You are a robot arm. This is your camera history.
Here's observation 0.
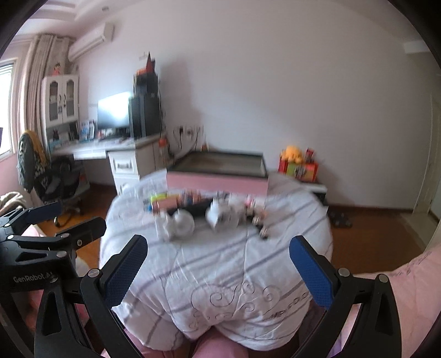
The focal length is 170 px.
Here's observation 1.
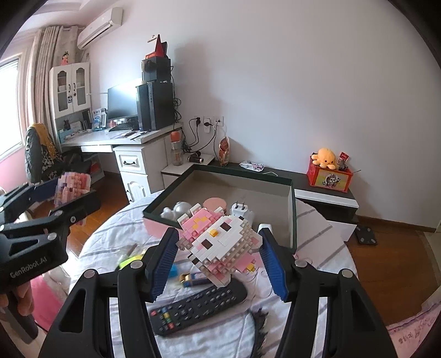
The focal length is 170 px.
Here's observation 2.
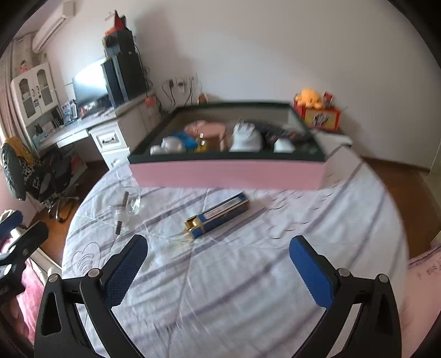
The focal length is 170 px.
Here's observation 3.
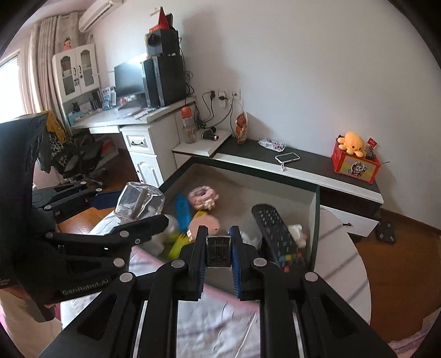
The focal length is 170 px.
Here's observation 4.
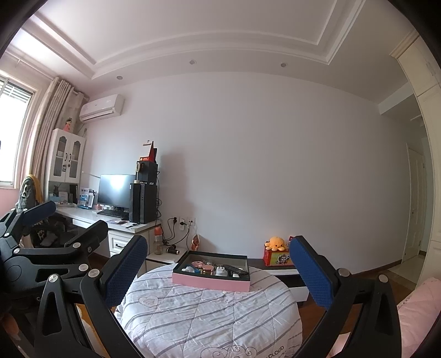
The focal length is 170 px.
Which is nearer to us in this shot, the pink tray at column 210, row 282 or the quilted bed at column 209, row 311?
the quilted bed
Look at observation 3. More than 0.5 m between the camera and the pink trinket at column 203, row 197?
no
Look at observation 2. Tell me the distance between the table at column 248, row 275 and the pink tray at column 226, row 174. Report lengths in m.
~0.125 m
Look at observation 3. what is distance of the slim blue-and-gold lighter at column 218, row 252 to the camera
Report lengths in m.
~0.099 m
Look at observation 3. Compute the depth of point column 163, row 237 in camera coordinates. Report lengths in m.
~0.239 m
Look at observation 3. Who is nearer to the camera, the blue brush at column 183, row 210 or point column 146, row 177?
the blue brush at column 183, row 210
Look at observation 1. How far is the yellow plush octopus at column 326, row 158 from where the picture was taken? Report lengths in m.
~0.962 m
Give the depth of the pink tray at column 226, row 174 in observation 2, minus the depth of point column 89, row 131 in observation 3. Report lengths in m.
-1.312 m
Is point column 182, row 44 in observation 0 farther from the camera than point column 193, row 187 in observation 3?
yes
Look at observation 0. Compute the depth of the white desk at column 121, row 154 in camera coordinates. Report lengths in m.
~1.118 m
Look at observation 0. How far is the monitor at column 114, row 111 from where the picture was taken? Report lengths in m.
~1.371 m
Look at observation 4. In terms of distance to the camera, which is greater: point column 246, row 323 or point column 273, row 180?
point column 273, row 180
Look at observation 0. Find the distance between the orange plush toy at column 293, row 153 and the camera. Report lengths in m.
~1.255 m
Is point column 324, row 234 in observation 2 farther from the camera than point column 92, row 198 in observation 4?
no
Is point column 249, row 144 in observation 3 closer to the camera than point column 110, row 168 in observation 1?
yes
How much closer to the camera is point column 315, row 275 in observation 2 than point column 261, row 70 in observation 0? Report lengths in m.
1.110 m
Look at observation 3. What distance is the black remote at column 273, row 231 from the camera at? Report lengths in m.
~0.228 m
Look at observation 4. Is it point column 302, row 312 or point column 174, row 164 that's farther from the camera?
point column 174, row 164
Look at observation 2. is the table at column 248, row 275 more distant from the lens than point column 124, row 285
yes
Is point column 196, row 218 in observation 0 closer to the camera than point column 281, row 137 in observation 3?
yes
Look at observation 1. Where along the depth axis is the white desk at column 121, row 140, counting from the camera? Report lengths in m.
~0.999 m
